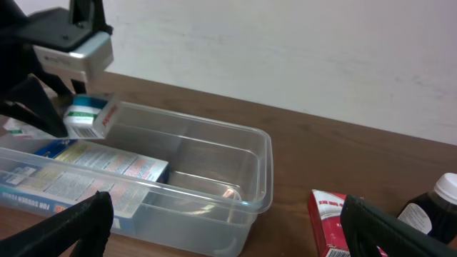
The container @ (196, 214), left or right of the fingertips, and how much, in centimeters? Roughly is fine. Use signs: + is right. -3
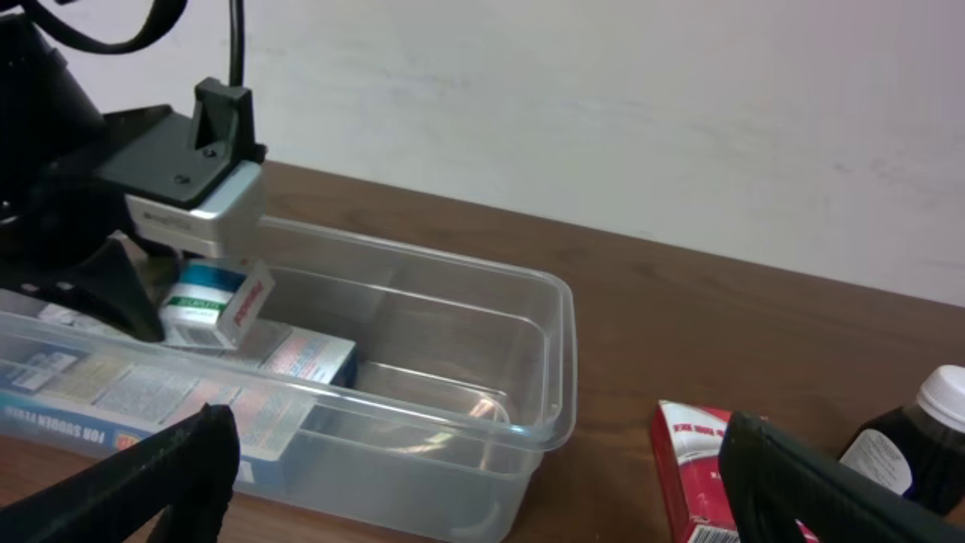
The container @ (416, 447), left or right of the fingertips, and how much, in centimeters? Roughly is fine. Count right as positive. -3
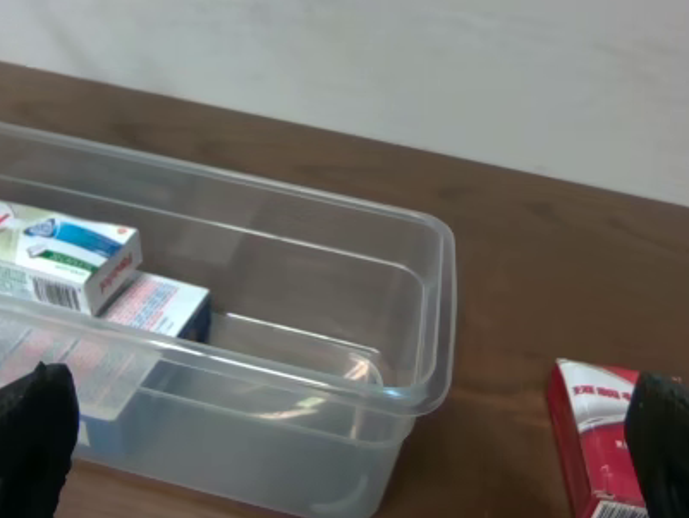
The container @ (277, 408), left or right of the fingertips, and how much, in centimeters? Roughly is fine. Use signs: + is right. -3
